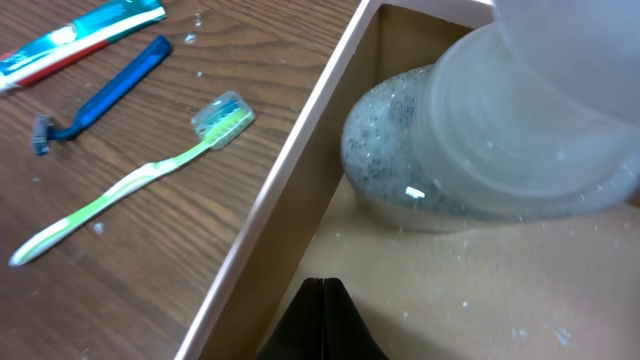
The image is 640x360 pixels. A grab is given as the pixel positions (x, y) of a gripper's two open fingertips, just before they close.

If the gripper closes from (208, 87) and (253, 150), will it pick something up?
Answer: Yes

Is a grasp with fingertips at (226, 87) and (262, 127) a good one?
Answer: Yes

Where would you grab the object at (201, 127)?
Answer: [[200, 102], [236, 154]]

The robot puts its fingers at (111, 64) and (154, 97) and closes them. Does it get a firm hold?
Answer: Yes

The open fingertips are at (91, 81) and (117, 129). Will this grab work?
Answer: Yes

